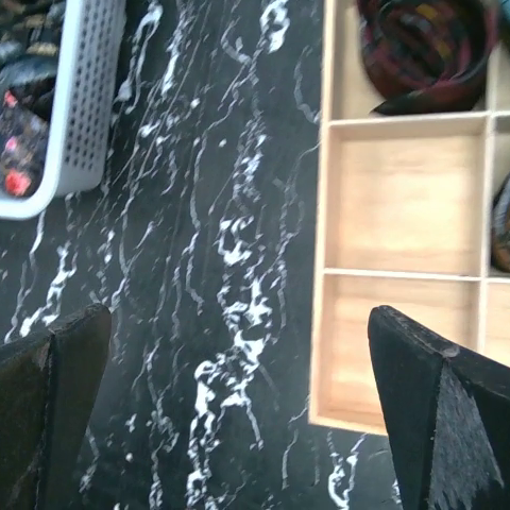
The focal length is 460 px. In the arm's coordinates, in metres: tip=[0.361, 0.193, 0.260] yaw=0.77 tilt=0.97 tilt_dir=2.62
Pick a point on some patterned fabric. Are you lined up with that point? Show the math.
Patterned fabric: at (427, 37)
Where the gripper would land if it went straight down: (358, 292)
Offset right in the image ≈ 0.057 m
Offset up in the image ≈ 0.170 m
Image right, in the arm's axes = (cos(yaw), sin(yaw)) = (cos(0.77), sin(0.77)) = (0.718, 0.696)
Image up, in the arm's axes = (-sin(yaw), cos(yaw)) = (-0.696, 0.718)
Move = offset right · image right + offset up · image up = 0.057 · (0.718, 0.696) + 0.170 · (-0.696, 0.718) = (-0.077, 0.162) m
Goal = tip + move = (0.361, 0.193) + (-0.077, 0.162) = (0.284, 0.355) m
Length of the move = √((-0.077)² + 0.162²) = 0.179 m
Lined up (within 0.02 m)? 0.179 ≥ 0.02, so no
